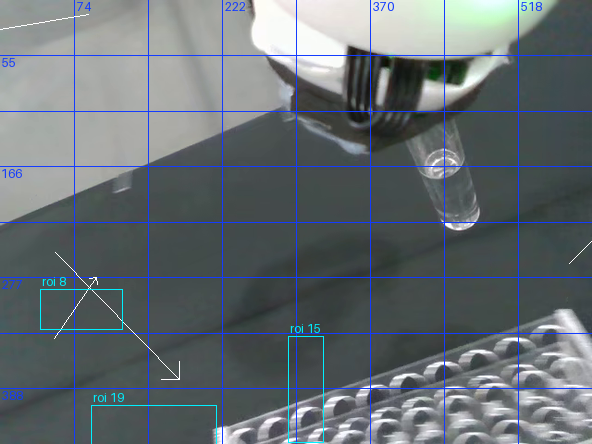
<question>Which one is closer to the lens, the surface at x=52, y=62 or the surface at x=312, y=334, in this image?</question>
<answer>The surface at x=312, y=334 is closer to the camera.</answer>
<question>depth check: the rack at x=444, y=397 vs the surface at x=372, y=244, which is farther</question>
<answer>The surface at x=372, y=244 is more distant.</answer>
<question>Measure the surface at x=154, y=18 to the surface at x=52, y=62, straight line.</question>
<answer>Somewhere around 30.9 cm.</answer>
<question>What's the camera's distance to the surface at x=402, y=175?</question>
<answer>Somewhere near 60.6 cm.</answer>
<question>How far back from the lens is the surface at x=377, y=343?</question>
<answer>It's about 48.0 cm away.</answer>
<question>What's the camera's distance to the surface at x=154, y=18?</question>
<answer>149.3 cm from the camera.</answer>
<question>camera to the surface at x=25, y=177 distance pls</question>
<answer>Approximately 153.0 cm.</answer>
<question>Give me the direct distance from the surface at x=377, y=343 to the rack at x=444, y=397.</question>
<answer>Around 9.8 cm, point to point.</answer>
